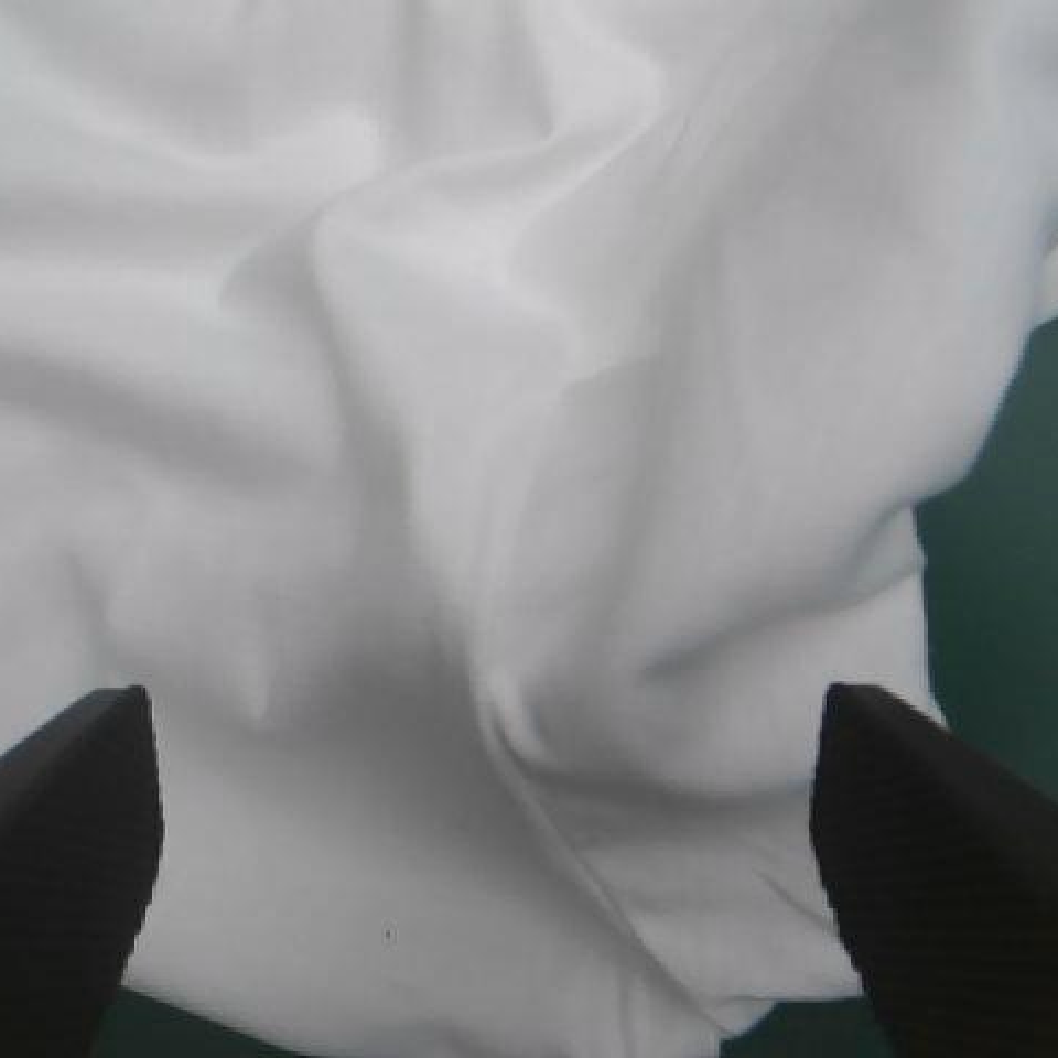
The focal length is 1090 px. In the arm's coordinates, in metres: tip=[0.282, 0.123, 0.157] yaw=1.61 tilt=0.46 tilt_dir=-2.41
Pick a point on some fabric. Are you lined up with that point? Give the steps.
Fabric: pixel (452, 395)
Going straight down, the gripper lands at: (605, 650)
Offset right in the image ≈ -0.030 m
Offset up in the image ≈ 0.046 m
Image right, in the arm's axes = (cos(yaw), sin(yaw)) = (cos(1.61), sin(1.61)) = (-0.039, 0.999)
Image up, in the arm's axes = (-sin(yaw), cos(yaw)) = (-0.999, -0.039)
Move = offset right × image right + offset up × image up = -0.030 × (-0.039, 0.999) + 0.046 × (-0.999, -0.039) = (-0.045, -0.032) m
New position = tip + move = (0.282, 0.123) + (-0.045, -0.032) = (0.237, 0.091) m
Distance to move = √((-0.045)² + (-0.032)²) = 0.055 m
Lined up (within 0.02 m)? 0.055 ≥ 0.02, so no
